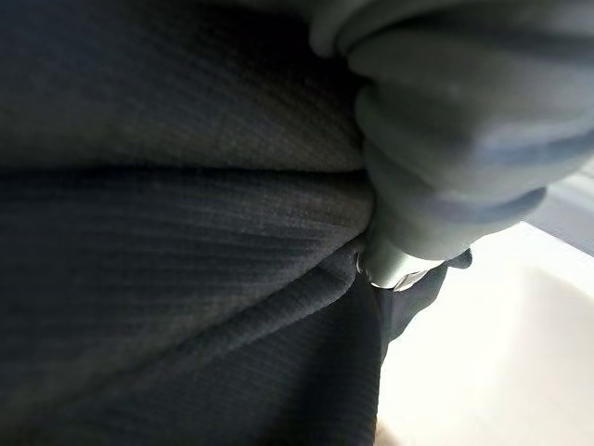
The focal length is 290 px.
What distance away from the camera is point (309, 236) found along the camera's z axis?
0.068 m

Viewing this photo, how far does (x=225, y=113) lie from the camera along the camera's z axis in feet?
0.170

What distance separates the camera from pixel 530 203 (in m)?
0.064

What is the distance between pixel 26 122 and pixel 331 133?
0.051 m

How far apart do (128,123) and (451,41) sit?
0.165ft

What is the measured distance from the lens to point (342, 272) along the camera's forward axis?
8.2 cm

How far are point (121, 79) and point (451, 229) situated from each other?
0.226 feet

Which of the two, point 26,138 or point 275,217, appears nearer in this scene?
point 26,138

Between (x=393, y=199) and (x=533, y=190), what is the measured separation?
28 mm

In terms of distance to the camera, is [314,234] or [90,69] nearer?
[90,69]

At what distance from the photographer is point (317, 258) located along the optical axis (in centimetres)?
7.0

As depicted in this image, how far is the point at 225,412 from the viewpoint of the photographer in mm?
68

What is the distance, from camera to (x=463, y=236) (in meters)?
0.069

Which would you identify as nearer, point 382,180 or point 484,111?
point 484,111

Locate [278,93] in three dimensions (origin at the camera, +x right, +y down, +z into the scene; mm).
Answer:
(-5, -28, 56)

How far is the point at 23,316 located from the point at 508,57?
0.077 m

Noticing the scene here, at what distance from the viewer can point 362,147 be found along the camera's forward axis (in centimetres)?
7.0

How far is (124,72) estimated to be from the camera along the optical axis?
0.043 m

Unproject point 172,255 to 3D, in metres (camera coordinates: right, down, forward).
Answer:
(-0.024, 0.003, 0.052)

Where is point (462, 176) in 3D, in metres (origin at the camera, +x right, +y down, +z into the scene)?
(0.030, -0.012, 0.056)
